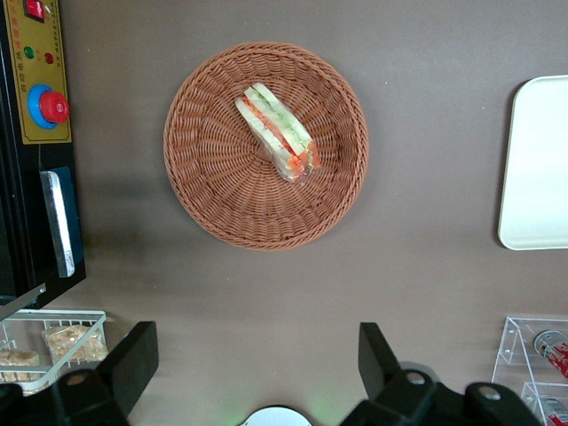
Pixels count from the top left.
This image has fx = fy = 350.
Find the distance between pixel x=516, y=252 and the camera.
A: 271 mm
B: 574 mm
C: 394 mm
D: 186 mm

B

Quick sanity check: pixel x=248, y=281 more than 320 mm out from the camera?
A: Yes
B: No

A

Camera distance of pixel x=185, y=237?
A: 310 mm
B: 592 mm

B

